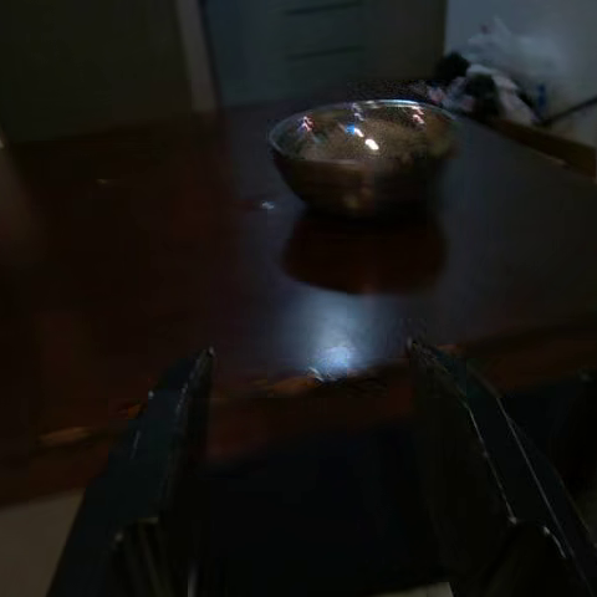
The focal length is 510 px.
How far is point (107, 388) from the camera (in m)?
0.28
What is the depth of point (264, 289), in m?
0.34
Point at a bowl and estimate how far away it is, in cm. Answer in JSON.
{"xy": [362, 151], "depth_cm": 46.0}
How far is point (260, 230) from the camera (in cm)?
41.1
